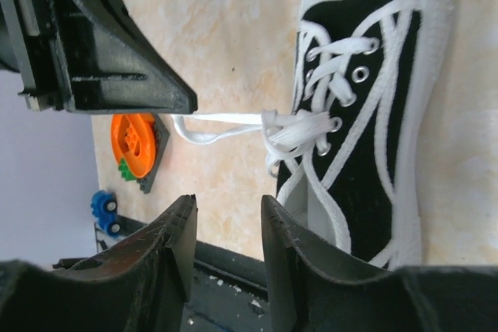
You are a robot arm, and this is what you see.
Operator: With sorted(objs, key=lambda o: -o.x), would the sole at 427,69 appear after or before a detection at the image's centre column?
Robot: before
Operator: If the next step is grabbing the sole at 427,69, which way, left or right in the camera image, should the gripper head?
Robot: right
